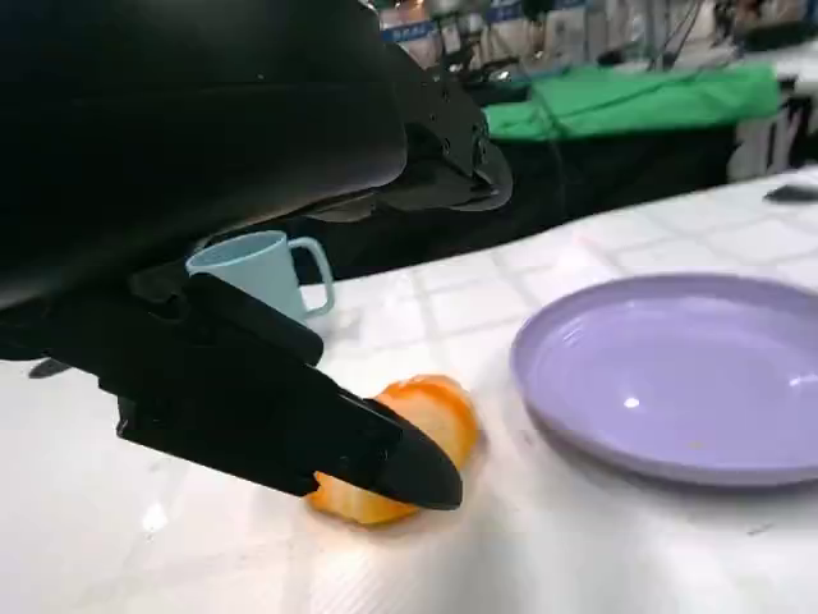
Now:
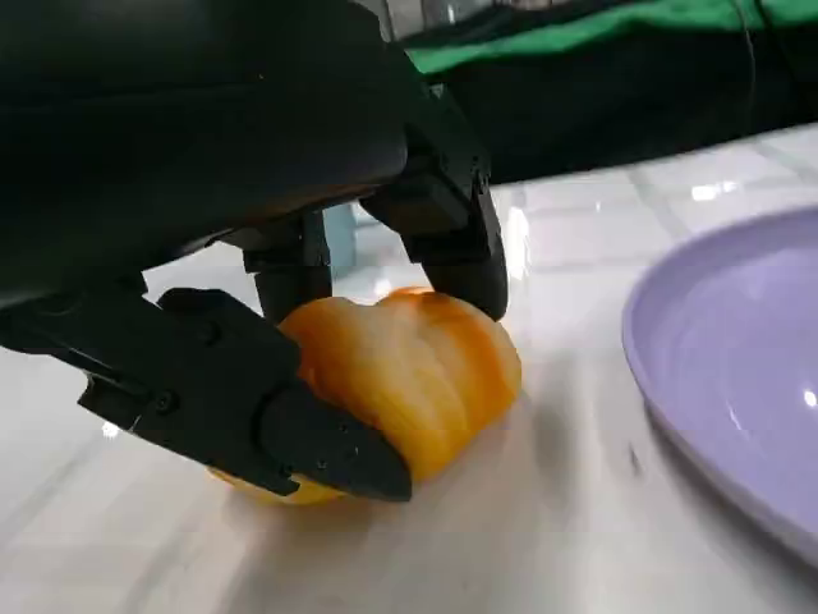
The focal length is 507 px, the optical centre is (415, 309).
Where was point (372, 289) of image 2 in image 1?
[331, 361]
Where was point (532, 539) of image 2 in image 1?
[484, 486]
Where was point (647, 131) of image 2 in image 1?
[495, 212]
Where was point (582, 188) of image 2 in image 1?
[460, 269]
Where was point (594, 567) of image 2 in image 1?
[517, 490]
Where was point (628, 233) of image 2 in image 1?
[498, 303]
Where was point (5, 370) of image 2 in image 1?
[18, 468]
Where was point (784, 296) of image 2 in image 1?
[588, 339]
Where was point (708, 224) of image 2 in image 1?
[546, 293]
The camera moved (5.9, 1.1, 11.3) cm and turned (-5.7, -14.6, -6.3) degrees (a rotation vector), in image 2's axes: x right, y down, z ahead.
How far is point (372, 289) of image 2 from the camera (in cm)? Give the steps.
Same point in image 1: (331, 361)
Lens distortion: small
Without the rotation = (331, 361) rotated by (5.7, 14.6, 6.3) degrees = (459, 308)
Disparity in x = 459 - 372 = 87 px
Pixels from centre = 459 - 415 = 44 px
Depth = (focal length * move right - pixels from centre * move ahead) / disparity = (507 * 5.9 - 44 * 11.3) / 87 = (2991.3 - 497.2) / 87 = 2494.1 / 87 = 28.7 cm
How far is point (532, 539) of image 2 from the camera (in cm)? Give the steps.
Same point in image 1: (484, 486)
Lens distortion: small
Without the rotation = (484, 486) rotated by (5.7, 14.6, 6.3) degrees = (600, 454)
Disparity in y = 454 - 539 = -85 px
Pixels from centre = 454 - 309 = 145 px
Depth = (focal length * move down - pixels from centre * move ahead) / disparity = (507 * 1.1 - 145 * 11.3) / (-85) = (557.7 - 1638.5) / (-85) = -1080.8 / (-85) = 12.7 cm
